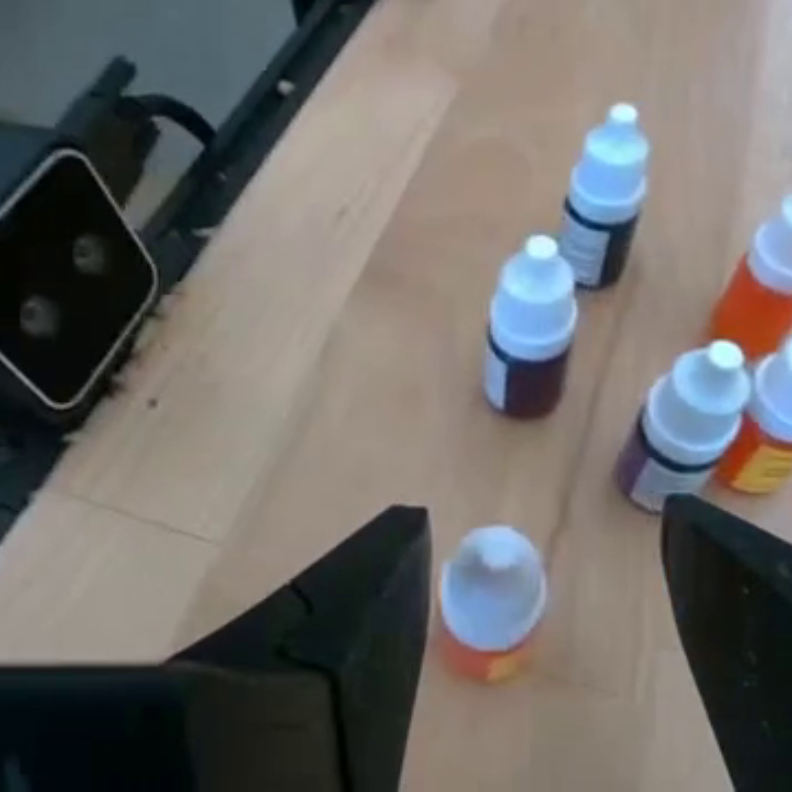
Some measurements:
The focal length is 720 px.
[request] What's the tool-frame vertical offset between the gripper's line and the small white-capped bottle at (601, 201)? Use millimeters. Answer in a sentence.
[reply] Seen from the wrist camera, the small white-capped bottle at (601, 201) sits off the gripper axis vertically, at 41 mm up.
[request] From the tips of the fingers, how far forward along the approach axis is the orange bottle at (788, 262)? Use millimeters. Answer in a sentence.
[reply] Along the tool axis, the orange bottle at (788, 262) sits beyond the tool tip by 59 mm.
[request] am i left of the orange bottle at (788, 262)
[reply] Yes.
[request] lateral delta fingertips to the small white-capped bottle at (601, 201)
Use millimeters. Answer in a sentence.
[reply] Seen from the wrist camera, the small white-capped bottle at (601, 201) is offset from the fingertips by 17 mm to the right.
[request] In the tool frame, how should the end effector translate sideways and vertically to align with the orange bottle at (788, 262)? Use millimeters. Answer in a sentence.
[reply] In the gripper frame, pointing the fingers straight at the orange bottle at (788, 262) calls for a shift of 56 mm to the right and 29 mm up.
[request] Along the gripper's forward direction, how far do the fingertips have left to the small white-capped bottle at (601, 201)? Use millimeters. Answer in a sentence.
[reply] In the pointing direction, the distance still to close between the jaws and the small white-capped bottle at (601, 201) is 75 mm.
